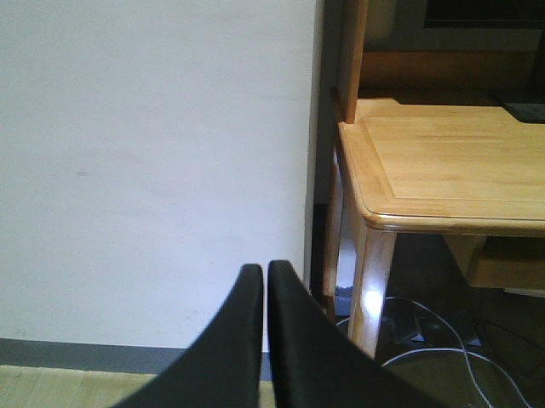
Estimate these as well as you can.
What's the z-distance of point (x=327, y=367) from the camera? [centimetres] Just the number.
6.9
How far is point (x=121, y=49) located from point (x=327, y=367)? [centimetres] Just the number.
74.5
Is point (x=78, y=232) at a shallower depth than point (x=456, y=122)? Return a boolean.
False
